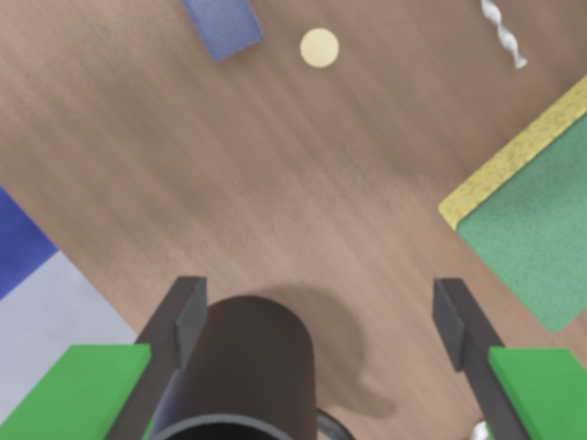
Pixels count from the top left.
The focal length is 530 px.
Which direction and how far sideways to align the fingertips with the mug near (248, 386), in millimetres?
28 mm left

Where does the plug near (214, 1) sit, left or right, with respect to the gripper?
left

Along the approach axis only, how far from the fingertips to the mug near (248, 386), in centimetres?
roughly 3.5 cm

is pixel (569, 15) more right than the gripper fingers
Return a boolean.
true

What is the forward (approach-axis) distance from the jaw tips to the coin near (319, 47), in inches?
roughly 4.2 in

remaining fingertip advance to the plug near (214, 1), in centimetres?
roughly 9.3 cm

